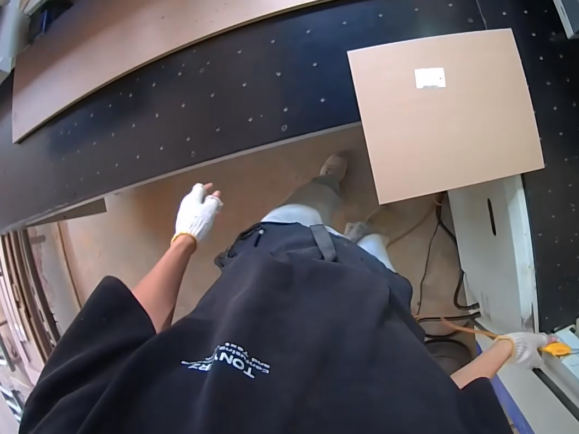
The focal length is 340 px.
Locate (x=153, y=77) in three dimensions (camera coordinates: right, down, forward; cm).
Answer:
(-35.2, -32.3, 74.0)

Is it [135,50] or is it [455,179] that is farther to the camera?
[135,50]

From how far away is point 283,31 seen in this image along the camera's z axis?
655 millimetres

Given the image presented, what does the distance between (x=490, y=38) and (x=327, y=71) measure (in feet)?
1.168

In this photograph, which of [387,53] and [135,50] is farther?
[135,50]

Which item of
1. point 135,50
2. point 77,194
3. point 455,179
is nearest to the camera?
point 455,179

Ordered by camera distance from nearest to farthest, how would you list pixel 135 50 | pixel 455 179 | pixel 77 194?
pixel 455 179 → pixel 135 50 → pixel 77 194

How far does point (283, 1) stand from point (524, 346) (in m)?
0.912

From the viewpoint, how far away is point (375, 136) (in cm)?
62.9

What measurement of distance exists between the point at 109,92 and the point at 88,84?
0.290ft

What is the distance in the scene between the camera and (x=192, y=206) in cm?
66.2

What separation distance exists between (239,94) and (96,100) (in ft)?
1.483

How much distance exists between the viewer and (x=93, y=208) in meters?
1.531

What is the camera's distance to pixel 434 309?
1434 millimetres

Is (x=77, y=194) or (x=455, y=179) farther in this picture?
(x=77, y=194)

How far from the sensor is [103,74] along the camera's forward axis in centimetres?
76.1

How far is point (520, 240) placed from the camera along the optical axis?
0.618 m

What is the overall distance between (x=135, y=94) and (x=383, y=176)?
640mm

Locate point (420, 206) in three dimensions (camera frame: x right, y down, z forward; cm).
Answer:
(58.3, -4.3, 143.7)

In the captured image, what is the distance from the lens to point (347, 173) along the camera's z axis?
1.433 m

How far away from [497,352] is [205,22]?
93.9 centimetres

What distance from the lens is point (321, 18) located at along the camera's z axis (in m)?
0.634

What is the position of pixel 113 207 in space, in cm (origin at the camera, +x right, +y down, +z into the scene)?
(-99.3, -2.7, 171.2)
